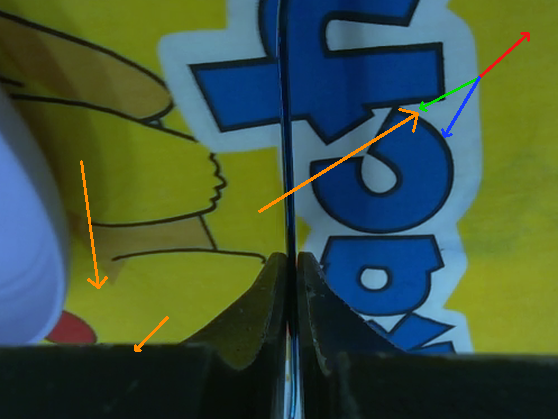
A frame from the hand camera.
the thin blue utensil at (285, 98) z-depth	12 centimeters
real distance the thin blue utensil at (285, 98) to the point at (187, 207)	6 centimeters
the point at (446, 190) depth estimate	14 centimeters
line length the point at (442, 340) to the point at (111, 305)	15 centimeters
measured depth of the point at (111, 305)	20 centimeters
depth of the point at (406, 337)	19 centimeters
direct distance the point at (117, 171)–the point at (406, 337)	13 centimeters
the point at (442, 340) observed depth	18 centimeters
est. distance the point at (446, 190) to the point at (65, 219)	12 centimeters
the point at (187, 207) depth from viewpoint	16 centimeters
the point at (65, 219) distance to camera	14 centimeters
